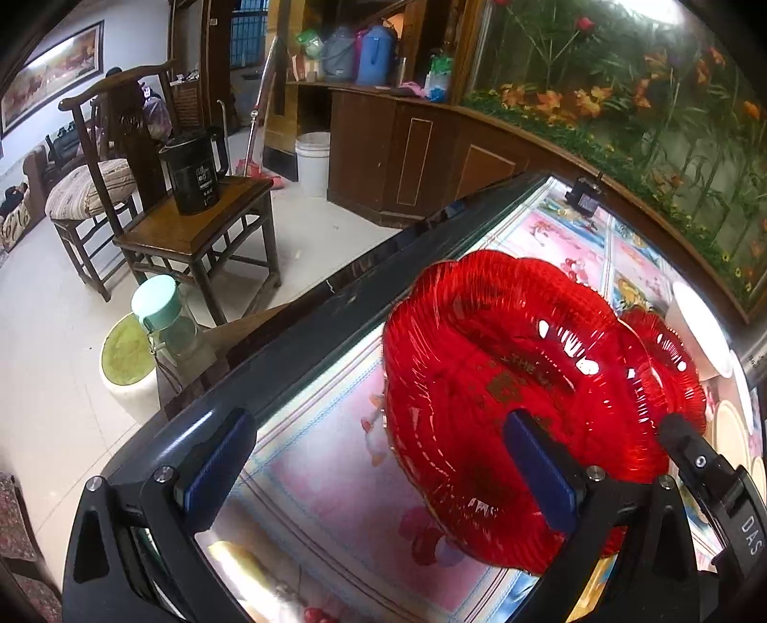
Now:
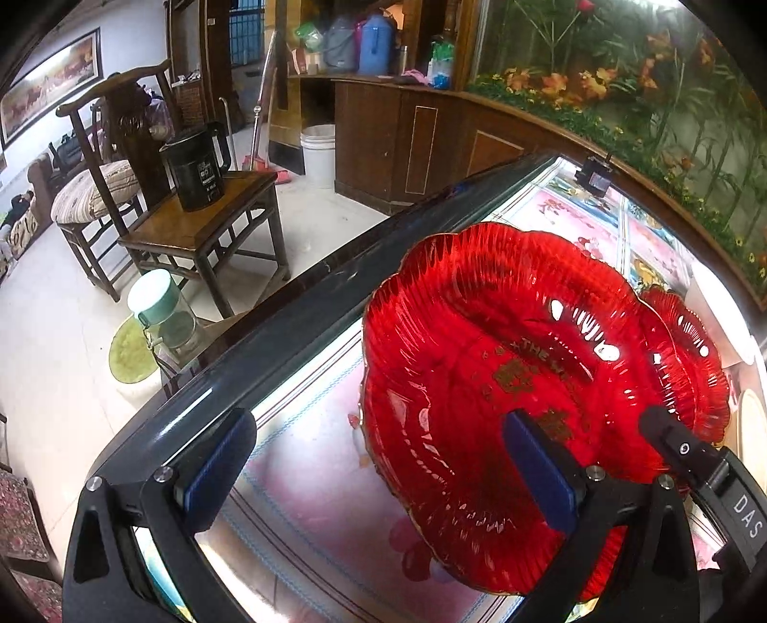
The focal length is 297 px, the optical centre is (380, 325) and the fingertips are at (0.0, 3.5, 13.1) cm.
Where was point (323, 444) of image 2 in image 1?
[339, 446]
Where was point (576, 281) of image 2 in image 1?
[562, 301]
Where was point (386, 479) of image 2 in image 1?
[407, 474]
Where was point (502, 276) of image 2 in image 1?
[495, 298]
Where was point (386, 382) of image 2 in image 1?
[401, 391]
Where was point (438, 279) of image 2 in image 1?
[440, 301]
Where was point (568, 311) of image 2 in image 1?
[553, 330]
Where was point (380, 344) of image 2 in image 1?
[394, 358]
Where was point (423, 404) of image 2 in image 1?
[428, 411]
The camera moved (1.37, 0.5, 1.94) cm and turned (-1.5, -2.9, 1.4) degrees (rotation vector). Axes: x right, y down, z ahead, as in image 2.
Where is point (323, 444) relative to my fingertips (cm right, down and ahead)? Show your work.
Match in image 1: (339, 446)
Lens distortion: small
With the camera's turn undone = (339, 446) rotated by (1.5, 2.9, -1.4) degrees = (357, 437)
Parallax in x = 357 - 323 = 34 px
Pixels from centre = 357 - 380 = -23 px
Depth = (focal length * move right - pixels from centre * move ahead) / parallax = (297 * 1.37 - (-23) * 1.94) / 34 = (406.89 - (-44.62)) / 34 = 451.51 / 34 = 13.3 cm
Right of the camera ≈ -2.7 cm
Down from the camera ≈ 5.7 cm
From the fingertips = (right, down, depth) - fingertips = (-2.7, 5.7, 13.3) - (0.0, 3.5, 13.1) = (-2.7, 2.2, 0.2) cm
Between the fingers? no
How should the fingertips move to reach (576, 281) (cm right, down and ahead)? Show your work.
Match in image 1: (562, 301)
Lens distortion: too large to triangulate
Depth by eye ≈ 17.4 cm
Right of the camera ≈ 13.8 cm
Down from the camera ≈ -3.1 cm
From the fingertips = (right, down, depth) - fingertips = (13.8, -3.1, 17.4) - (0.0, 3.5, 13.1) = (13.8, -6.6, 4.3) cm
Between the fingers? no
